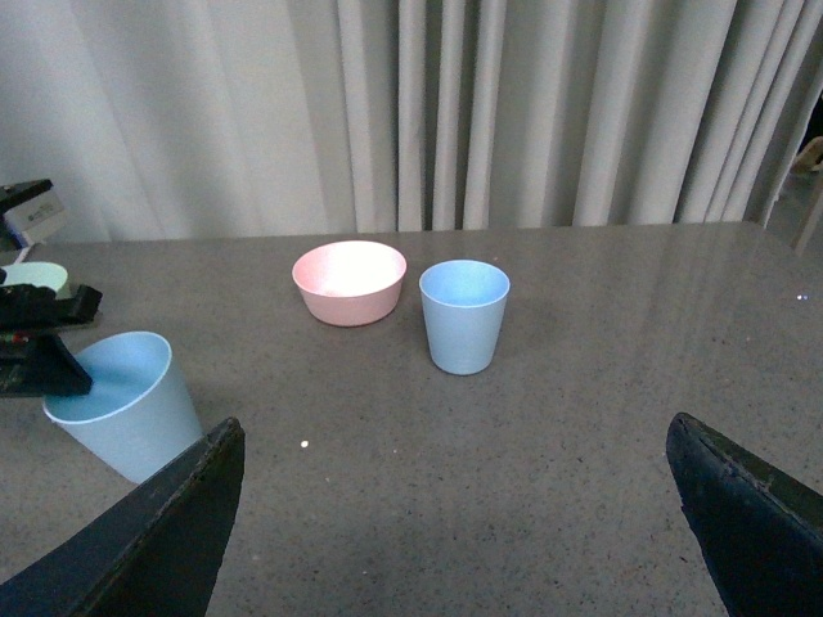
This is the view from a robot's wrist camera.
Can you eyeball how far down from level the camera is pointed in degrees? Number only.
33

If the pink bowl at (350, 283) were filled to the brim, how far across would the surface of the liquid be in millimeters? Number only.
109

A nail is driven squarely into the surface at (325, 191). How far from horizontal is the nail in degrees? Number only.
5

